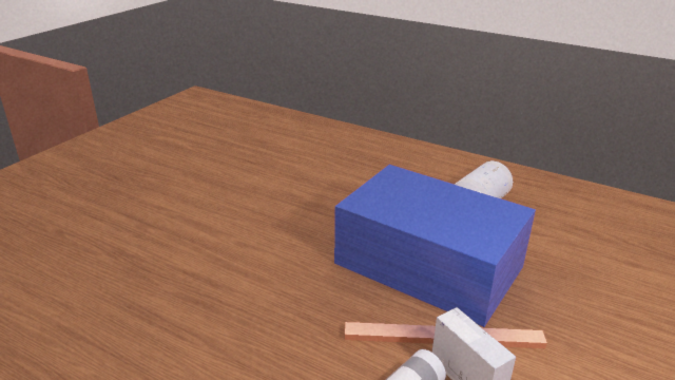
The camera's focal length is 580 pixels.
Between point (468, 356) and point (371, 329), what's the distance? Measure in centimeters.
Approximately 14.7 centimeters.
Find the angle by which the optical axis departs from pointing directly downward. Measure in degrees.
Approximately 60 degrees.
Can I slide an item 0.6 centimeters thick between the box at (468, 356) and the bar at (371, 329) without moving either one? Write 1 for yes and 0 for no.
1
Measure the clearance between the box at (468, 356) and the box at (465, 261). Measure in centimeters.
Approximately 6.3 centimeters.
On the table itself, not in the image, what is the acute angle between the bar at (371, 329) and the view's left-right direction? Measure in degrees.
Approximately 3 degrees.
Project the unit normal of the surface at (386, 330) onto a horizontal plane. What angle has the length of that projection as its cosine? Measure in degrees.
Approximately 88 degrees.
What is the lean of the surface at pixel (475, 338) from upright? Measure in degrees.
Approximately 90 degrees.
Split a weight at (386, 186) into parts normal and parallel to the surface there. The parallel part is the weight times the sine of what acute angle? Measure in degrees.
Approximately 0 degrees.
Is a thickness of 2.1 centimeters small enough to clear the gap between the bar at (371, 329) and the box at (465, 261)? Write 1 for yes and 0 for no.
0
